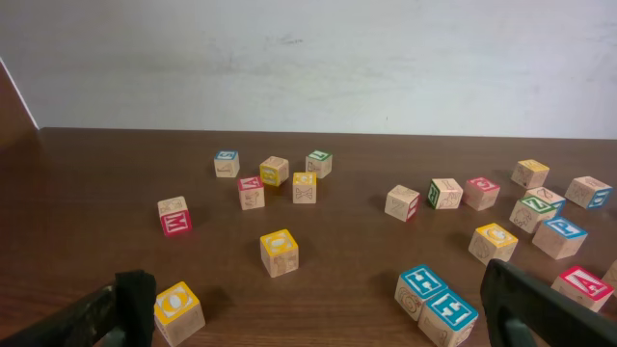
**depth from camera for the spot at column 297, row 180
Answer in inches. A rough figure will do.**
16 in

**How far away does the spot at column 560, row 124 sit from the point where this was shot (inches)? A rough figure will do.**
24 in

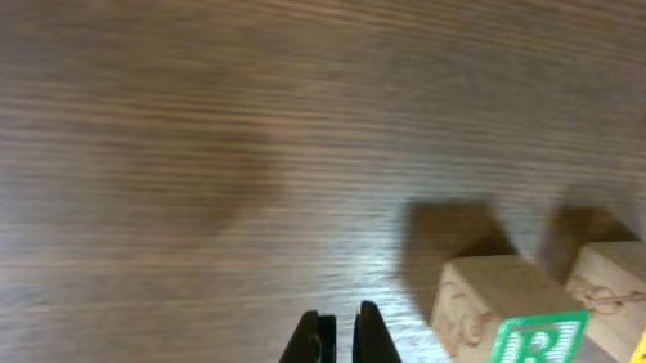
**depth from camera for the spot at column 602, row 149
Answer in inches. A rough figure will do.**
5 in

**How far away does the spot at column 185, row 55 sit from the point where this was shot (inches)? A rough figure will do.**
4 in

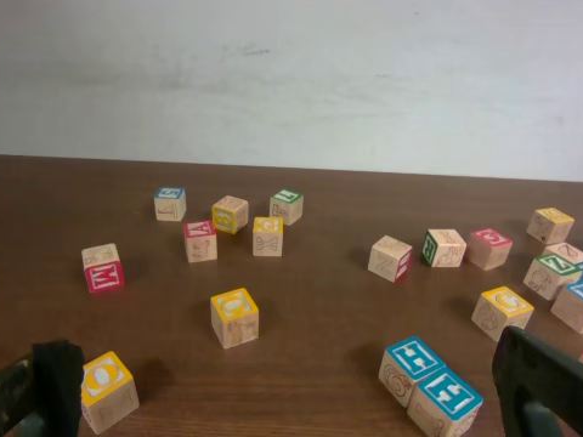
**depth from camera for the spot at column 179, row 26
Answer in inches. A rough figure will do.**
21 in

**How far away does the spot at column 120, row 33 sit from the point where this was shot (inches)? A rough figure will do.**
21 in

